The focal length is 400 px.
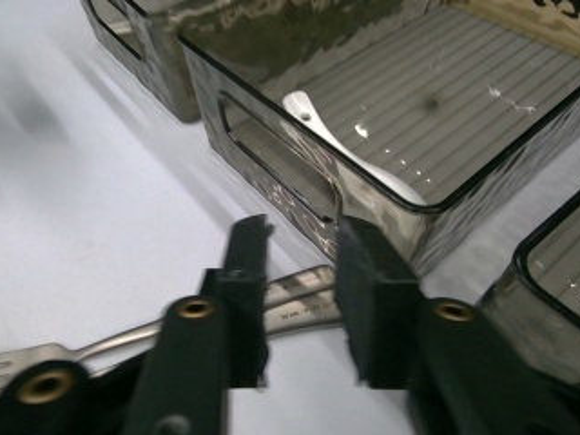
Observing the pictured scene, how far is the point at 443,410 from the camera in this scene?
62mm

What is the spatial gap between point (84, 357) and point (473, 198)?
179 mm

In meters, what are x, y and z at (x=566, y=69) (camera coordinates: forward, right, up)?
(0.272, 0.182, 0.098)

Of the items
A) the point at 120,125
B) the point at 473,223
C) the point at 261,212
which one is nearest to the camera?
the point at 473,223

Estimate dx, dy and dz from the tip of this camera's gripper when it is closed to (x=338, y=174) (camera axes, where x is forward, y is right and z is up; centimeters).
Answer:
(3.7, 1.7, 2.2)

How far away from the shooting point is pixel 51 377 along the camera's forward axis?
0.189 feet

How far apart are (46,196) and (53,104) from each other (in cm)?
9.4

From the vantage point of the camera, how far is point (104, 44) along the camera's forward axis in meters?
0.31

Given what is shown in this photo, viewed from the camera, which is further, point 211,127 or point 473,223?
point 211,127

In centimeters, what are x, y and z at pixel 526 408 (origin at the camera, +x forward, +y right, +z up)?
(5.1, 2.9, -2.4)

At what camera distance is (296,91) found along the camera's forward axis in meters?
0.28

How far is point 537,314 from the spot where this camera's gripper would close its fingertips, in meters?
0.07

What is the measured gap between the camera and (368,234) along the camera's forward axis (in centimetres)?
9.4

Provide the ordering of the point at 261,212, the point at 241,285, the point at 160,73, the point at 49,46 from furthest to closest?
the point at 49,46 → the point at 160,73 → the point at 261,212 → the point at 241,285

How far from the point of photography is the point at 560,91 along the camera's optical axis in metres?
0.26

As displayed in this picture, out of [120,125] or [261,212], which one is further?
[120,125]

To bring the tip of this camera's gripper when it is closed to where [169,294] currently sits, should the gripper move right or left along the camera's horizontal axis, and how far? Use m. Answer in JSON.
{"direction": "left", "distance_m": 0.062}

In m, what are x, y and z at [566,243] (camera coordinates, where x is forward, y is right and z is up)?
(0.204, 0.137, -0.013)

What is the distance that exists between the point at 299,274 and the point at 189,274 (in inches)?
2.24

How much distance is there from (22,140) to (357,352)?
286 mm

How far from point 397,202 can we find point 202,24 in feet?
0.52

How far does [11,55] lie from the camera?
1.078 ft

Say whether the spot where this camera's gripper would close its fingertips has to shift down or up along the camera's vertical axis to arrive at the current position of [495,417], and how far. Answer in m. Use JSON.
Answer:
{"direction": "down", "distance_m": 0.018}

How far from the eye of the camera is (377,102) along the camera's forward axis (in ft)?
0.88

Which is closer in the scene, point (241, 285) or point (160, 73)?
point (241, 285)

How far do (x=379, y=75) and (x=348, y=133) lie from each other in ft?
0.21

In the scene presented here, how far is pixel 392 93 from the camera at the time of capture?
0.27 meters
